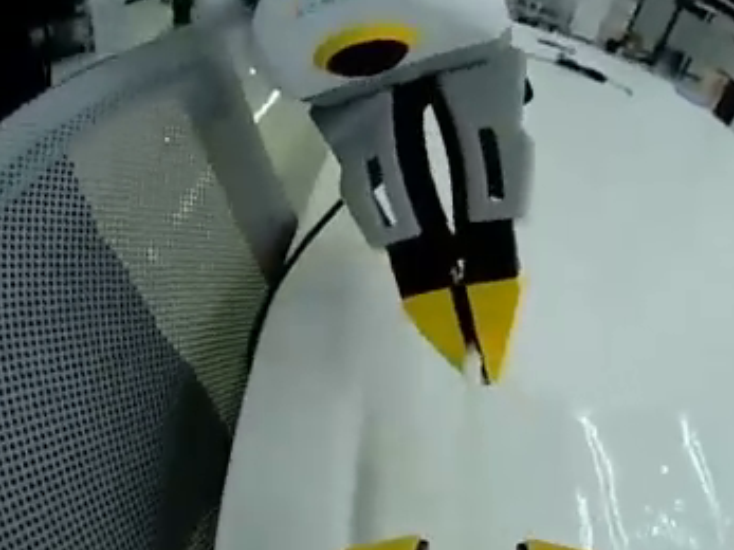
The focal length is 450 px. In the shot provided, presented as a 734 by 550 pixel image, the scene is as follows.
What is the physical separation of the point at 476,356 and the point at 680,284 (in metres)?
0.323

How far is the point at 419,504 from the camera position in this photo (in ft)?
0.638

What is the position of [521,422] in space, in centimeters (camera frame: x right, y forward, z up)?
(8.7, 23.4, -8.4)

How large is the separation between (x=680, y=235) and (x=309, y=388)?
46.1 centimetres

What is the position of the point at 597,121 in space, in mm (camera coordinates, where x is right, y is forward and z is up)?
(389, 682, 284)

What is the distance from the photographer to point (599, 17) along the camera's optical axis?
4.417 metres

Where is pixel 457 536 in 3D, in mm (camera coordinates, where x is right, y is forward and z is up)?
(39, 183, -124)

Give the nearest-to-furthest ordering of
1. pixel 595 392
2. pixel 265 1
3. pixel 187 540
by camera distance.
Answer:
pixel 265 1 → pixel 187 540 → pixel 595 392

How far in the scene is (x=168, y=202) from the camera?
239mm

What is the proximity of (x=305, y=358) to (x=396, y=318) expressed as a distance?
0.213ft

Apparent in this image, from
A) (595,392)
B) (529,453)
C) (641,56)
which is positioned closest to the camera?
(529,453)

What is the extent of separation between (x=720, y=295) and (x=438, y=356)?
0.343 metres

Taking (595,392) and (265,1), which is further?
(595,392)

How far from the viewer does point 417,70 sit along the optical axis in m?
0.146

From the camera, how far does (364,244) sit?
329 mm

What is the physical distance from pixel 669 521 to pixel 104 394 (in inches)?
12.05

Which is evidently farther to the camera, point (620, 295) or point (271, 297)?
point (620, 295)

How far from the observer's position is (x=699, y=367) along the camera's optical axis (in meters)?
0.284

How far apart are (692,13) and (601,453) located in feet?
19.263

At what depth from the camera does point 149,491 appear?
0.172 metres

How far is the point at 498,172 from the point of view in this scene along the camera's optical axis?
0.155 m

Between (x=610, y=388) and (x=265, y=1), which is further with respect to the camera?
(x=610, y=388)

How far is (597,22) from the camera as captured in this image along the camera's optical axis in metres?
4.462
